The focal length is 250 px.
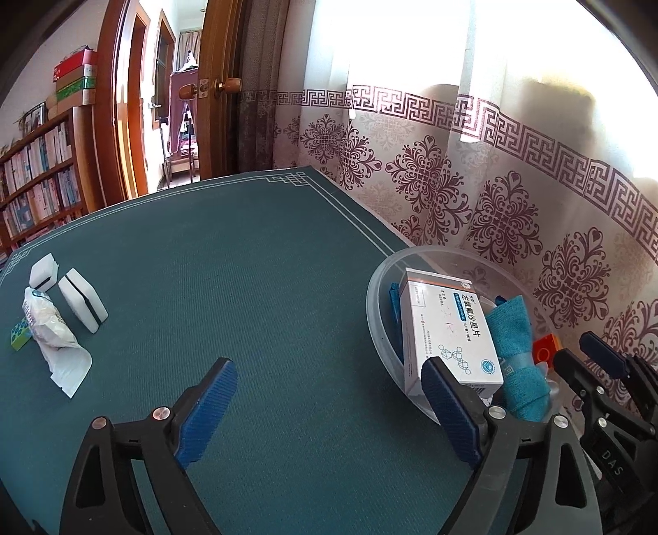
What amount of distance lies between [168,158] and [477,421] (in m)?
3.502

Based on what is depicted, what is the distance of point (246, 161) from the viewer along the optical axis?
2.871 feet

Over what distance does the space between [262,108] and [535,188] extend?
903 mm

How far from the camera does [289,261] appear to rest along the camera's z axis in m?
0.278

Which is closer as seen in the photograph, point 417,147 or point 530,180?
point 530,180

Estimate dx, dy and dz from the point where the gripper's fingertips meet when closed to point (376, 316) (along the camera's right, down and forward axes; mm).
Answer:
(34, -15, 56)

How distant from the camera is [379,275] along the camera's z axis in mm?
225

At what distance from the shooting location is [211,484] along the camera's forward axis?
11.2 cm

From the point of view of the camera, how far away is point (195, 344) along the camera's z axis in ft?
0.610

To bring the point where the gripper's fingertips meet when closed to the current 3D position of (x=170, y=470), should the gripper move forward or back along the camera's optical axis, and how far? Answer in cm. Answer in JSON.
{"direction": "back", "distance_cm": 8.8}

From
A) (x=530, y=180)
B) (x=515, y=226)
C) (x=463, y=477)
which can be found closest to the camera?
(x=463, y=477)

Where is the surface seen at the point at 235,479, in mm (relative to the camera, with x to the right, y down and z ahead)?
(-60, 119, 118)

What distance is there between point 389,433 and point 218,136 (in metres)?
0.841

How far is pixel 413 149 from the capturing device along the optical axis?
0.385m

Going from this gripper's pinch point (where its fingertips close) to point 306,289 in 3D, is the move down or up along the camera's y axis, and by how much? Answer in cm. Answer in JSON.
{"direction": "up", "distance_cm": 3.5}

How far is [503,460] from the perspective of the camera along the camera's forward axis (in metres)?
0.045

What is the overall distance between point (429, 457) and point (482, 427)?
112 mm

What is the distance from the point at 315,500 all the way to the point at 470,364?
129mm

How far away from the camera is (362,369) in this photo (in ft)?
0.631

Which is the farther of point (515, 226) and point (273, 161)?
point (273, 161)

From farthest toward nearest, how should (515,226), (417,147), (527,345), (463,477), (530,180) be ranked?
(417,147) → (515,226) → (530,180) → (527,345) → (463,477)

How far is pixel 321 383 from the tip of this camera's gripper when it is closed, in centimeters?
6.0

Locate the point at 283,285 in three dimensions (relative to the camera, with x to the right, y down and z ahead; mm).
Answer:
(-47, -4, 249)

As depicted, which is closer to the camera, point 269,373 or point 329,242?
point 269,373

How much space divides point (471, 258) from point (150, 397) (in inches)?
14.05

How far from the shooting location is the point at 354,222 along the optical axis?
1.184ft

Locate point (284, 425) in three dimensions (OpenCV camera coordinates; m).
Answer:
(-0.031, 0.092, 0.152)
